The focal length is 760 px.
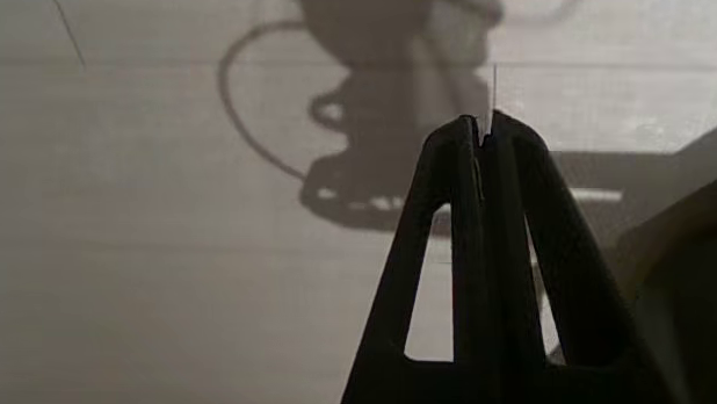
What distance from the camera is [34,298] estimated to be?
771 mm

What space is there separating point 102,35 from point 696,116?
15.67 inches

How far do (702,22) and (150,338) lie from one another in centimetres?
60.5

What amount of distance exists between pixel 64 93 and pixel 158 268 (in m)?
0.204

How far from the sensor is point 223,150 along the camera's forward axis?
57.5 cm

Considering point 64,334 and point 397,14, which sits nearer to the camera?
point 397,14

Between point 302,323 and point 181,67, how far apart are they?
305mm

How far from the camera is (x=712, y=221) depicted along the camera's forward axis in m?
0.547

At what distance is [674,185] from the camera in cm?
53.3

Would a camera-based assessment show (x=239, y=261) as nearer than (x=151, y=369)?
Yes

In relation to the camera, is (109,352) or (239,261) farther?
(109,352)

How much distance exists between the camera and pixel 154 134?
0.574 m

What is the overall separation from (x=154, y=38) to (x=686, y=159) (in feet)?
1.219

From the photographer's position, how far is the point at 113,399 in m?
0.918

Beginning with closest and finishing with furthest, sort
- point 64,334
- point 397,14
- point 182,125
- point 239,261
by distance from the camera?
point 397,14 < point 182,125 < point 239,261 < point 64,334

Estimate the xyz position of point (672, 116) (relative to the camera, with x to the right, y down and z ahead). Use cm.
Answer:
(21.0, -5.7, 48.8)

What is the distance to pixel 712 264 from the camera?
49.2cm

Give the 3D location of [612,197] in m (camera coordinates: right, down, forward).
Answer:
(0.189, -0.004, 0.550)

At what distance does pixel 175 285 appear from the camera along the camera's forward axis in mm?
718

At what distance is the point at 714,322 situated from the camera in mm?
452

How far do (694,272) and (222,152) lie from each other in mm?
348

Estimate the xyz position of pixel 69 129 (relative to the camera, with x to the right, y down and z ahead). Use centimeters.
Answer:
(-21.5, -5.6, 58.4)

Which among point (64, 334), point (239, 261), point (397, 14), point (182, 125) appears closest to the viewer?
point (397, 14)
